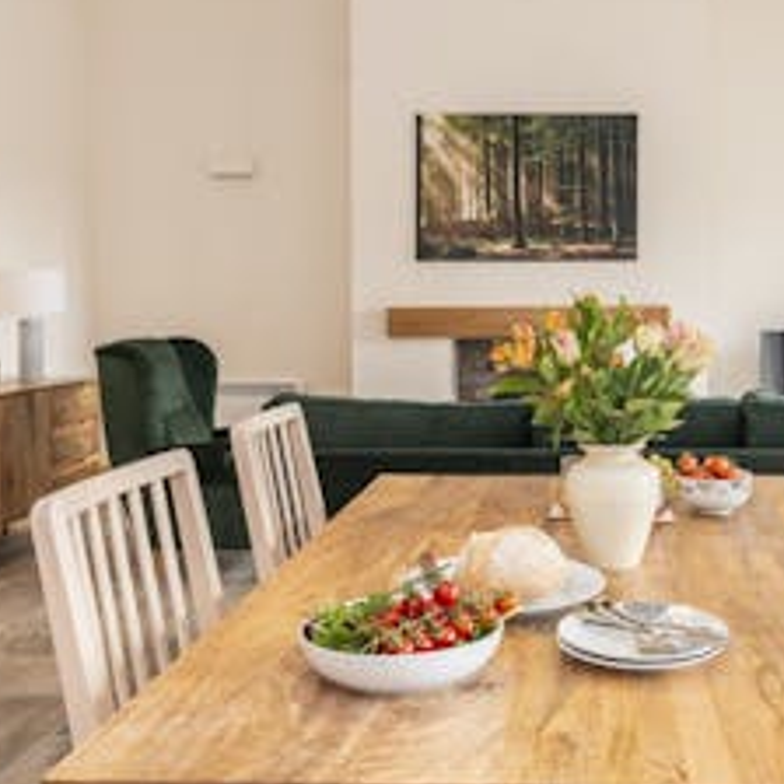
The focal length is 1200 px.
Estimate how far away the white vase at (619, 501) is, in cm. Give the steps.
Opposite edges: (613, 445), (613, 573)
True span ≈ 18.7 cm
Apparent span = 573 - 445 = 128 px
Distance from the camera = focal length · true span / apparent span = 1200 · 18.7 / 128 = 175.3 cm
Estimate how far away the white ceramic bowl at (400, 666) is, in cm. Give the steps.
Opposite edges: (298, 652), (501, 643)
True span ≈ 20.5 cm
Apparent span = √((501 - 298)² + (652 - 643)²) = 203 px
Distance from the camera = focal length · true span / apparent span = 1200 · 20.5 / 203 = 121.2 cm
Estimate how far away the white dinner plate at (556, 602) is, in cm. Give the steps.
Opposite edges: (438, 573), (601, 574)
True span ≈ 21.8 cm
Apparent span = √((601 - 438)² + (574 - 573)²) = 163 px
Distance from the camera = focal length · true span / apparent span = 1200 · 21.8 / 163 = 160.5 cm
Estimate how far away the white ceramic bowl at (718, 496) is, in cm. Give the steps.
Opposite edges: (674, 497), (752, 494)
True span ≈ 14.0 cm
Apparent span = √((752 - 674)² + (497 - 494)²) = 78 px
Distance from the camera = focal length · true span / apparent span = 1200 · 14.0 / 78 = 215.4 cm
